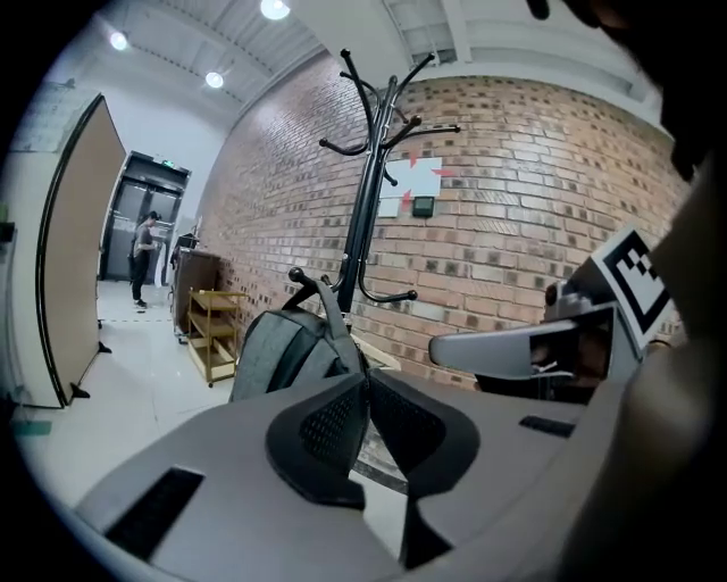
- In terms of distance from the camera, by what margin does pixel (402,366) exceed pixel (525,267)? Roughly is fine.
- 19 centimetres
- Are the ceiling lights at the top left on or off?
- They are on
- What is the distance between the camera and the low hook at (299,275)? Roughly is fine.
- 23 centimetres
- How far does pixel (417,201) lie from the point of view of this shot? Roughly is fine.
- 65 centimetres
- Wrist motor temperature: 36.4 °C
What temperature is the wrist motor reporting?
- 36.4 °C
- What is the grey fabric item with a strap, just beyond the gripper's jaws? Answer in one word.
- Backpack
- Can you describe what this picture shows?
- A fisheye view past a gripper's grey and black jaws shows a black coat rack with a grey bag on it in front of a brick wall, with a person standing in the background on the left.
